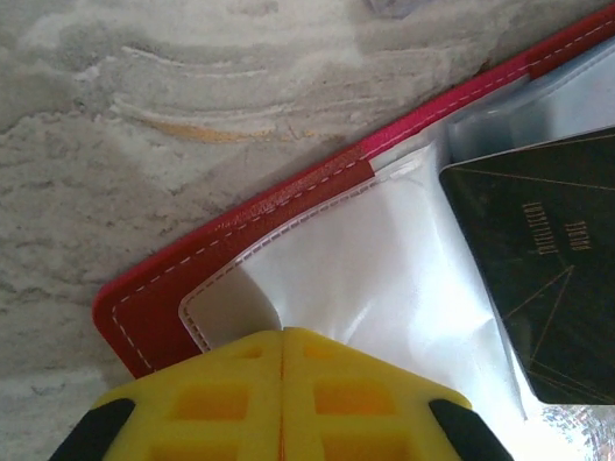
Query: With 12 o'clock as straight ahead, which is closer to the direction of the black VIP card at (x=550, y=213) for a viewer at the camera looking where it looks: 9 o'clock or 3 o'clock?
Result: 3 o'clock
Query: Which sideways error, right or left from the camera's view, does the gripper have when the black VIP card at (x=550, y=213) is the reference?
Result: left
